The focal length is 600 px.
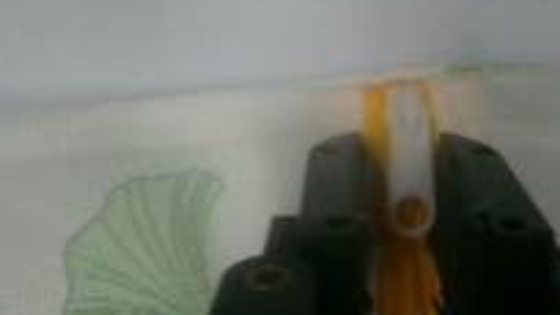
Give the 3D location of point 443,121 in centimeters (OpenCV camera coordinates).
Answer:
(2.8, -0.6, 10.0)

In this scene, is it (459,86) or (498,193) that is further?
(459,86)

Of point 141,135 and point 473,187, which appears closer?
point 473,187

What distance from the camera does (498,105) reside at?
0.353ft

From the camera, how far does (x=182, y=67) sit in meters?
0.120

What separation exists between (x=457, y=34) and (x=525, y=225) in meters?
0.059

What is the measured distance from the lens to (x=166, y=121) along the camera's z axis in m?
0.118

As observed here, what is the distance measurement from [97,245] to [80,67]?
0.035m

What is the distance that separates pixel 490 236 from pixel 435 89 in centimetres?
4.3

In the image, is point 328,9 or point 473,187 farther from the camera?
point 328,9

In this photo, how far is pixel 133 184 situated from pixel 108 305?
0.075 ft

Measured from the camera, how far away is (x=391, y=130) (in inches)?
3.89

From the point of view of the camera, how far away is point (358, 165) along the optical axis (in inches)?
3.39

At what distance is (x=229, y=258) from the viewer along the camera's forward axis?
11.4 centimetres

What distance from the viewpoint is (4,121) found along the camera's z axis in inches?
4.76

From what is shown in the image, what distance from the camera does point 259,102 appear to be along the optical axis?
0.117 m

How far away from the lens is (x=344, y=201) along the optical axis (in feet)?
0.247

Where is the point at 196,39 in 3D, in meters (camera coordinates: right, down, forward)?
(-0.016, -0.023, 0.120)

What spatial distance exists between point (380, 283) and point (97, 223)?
5.7 centimetres

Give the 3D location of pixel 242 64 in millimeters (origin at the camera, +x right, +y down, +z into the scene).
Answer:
(-7, -18, 119)

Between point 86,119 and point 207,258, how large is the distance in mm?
36
